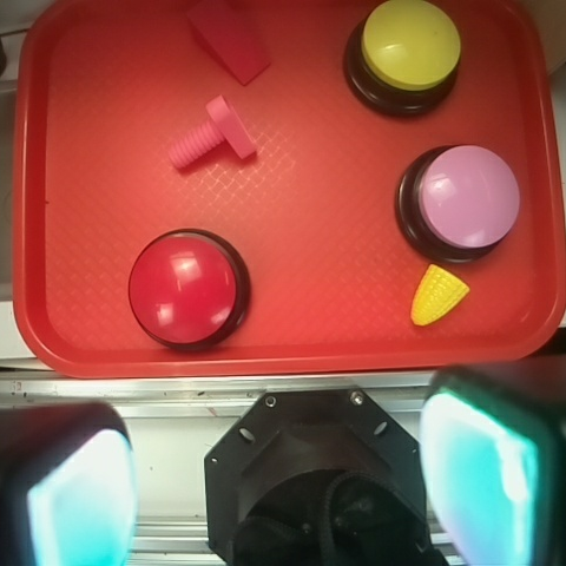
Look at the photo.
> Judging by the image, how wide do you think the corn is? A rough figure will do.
I'd say 28 mm.
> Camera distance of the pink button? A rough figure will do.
Its depth is about 261 mm.
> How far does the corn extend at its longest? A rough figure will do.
I'd say 42 mm.
